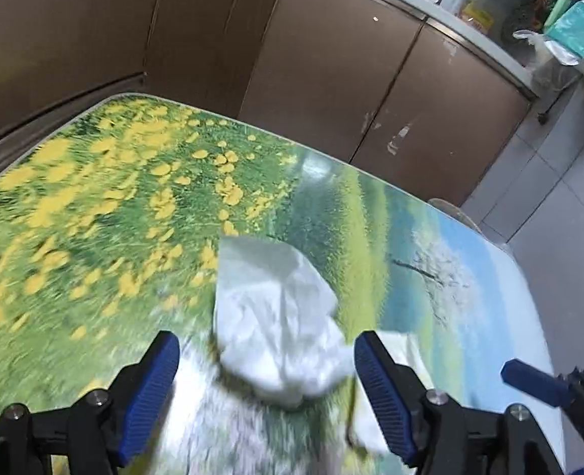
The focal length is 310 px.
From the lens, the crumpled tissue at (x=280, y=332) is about 5.2 inches away.
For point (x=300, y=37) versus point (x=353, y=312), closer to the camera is point (x=353, y=312).
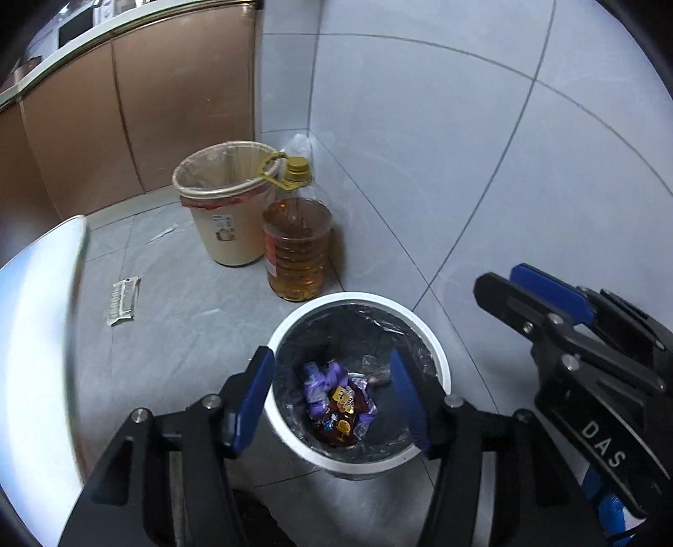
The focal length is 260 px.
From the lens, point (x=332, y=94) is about 18.3 inches away.
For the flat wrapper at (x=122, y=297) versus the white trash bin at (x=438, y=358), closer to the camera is the white trash bin.
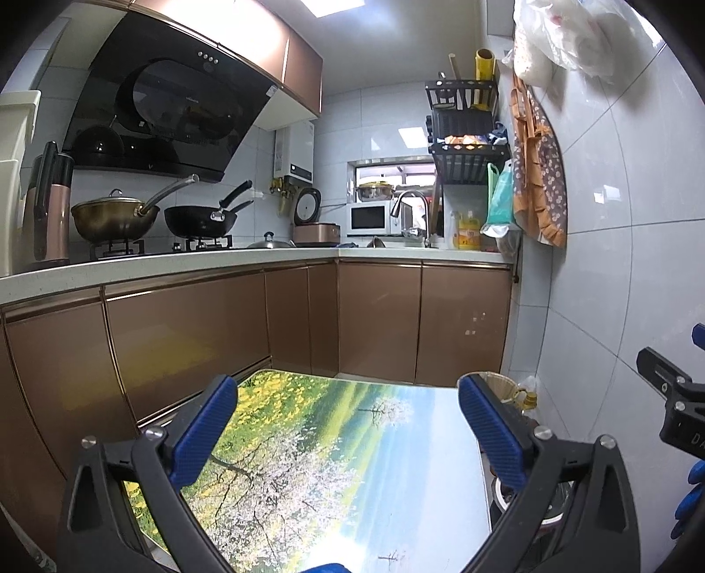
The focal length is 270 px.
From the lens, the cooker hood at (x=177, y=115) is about 28.7 inches away.
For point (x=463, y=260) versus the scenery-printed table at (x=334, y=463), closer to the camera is the scenery-printed table at (x=334, y=463).
